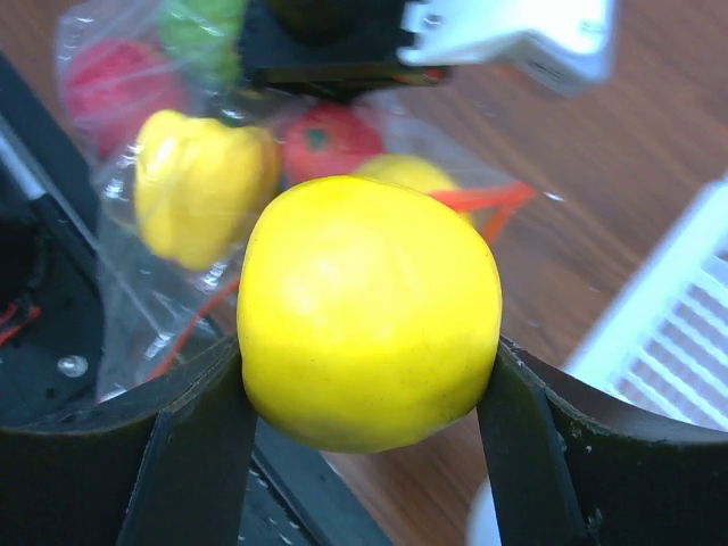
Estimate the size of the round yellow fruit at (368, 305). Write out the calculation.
Physical span ≈ 6.9 cm
Edges: (350, 453), (385, 182)
Apparent span = √((385 − 350)² + (453 − 182)²) = 273 px
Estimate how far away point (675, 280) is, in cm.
18.8
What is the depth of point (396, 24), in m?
0.176
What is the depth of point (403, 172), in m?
0.250
